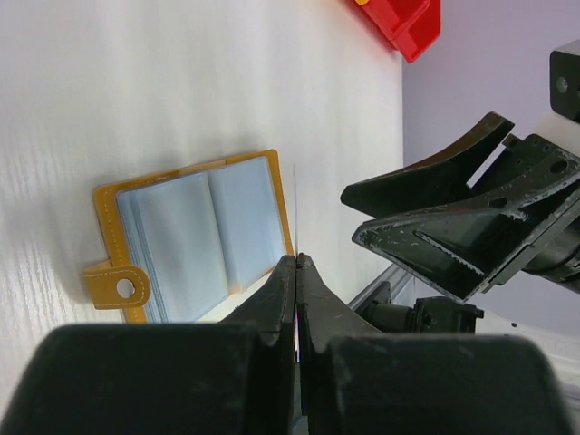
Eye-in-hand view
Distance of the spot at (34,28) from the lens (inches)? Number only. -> 6.4
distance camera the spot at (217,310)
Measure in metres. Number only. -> 0.264
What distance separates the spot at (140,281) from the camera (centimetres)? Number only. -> 17.4
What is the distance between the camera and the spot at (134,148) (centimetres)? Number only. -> 20.8
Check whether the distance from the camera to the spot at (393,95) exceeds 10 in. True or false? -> true
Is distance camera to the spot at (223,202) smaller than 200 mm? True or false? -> false
